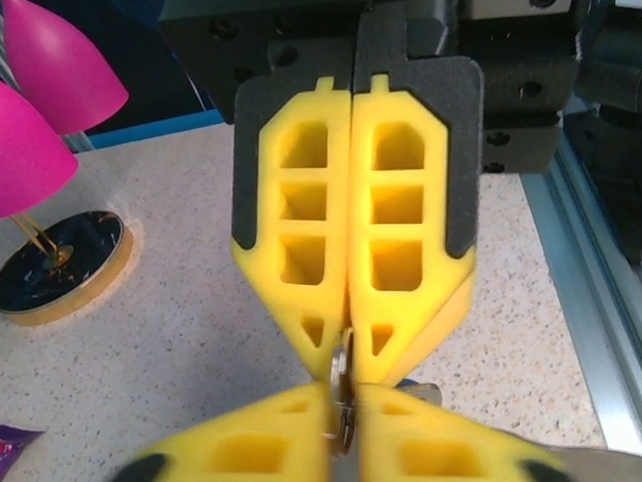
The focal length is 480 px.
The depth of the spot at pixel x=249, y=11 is 0.107 meters.
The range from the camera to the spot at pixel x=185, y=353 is 0.408 meters.
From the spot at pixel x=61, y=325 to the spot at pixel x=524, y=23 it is 0.500 meters.
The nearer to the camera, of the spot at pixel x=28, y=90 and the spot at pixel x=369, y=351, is the spot at pixel x=369, y=351.
